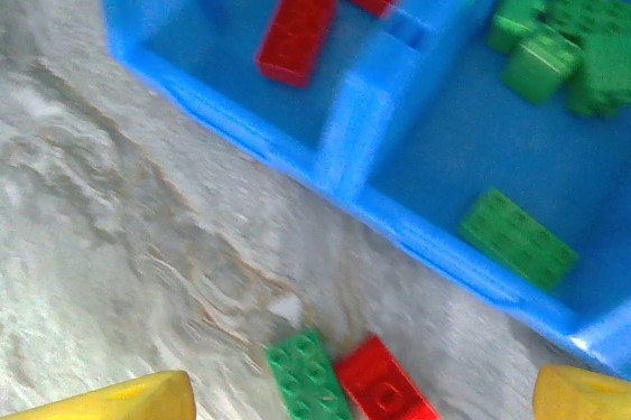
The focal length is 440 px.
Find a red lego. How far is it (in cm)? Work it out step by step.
Location: (370, 374)
Edges: (364, 412), (409, 377)
Size in pixels = √((409 − 364)² + (412 − 377)²) = 57 px
Actual size ≈ 3.2 cm
Distance from the camera = focal length × actual size ÷ size in pixels = 440 × 3.2 ÷ 57 = 24.7 cm
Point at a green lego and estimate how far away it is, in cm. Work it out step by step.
Location: (312, 392)
Edges: (283, 401), (336, 380)
Size in pixels = √((336 − 283)² + (401 − 380)²) = 57 px
Actual size ≈ 3.2 cm
Distance from the camera = focal length × actual size ÷ size in pixels = 440 × 3.2 ÷ 57 = 24.7 cm
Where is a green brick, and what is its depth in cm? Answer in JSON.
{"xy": [523, 2], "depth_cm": 27.3}
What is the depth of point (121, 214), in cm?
28.6
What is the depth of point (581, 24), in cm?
27.6
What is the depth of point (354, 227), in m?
0.283
